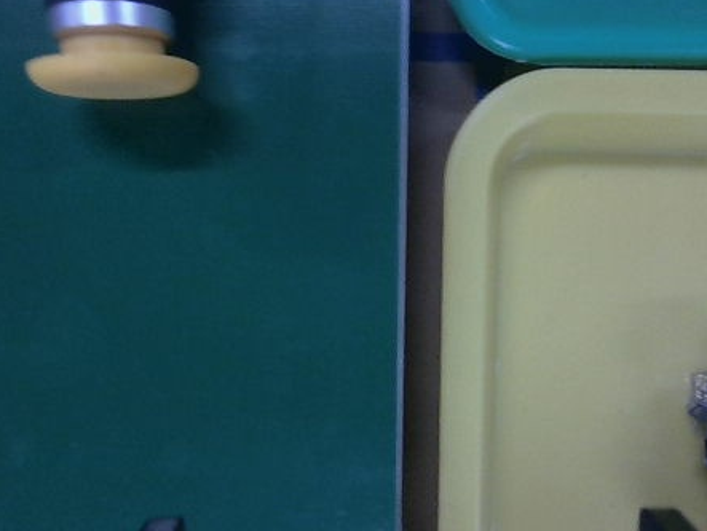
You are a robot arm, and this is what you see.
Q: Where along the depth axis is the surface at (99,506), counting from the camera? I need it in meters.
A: About 0.202 m
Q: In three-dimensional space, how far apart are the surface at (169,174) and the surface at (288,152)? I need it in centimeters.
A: About 3.1 cm
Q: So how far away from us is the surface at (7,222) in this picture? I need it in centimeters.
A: About 19.3 cm
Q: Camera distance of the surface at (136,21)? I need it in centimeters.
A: About 16.6 cm
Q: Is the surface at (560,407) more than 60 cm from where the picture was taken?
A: No
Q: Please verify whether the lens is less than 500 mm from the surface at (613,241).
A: Yes
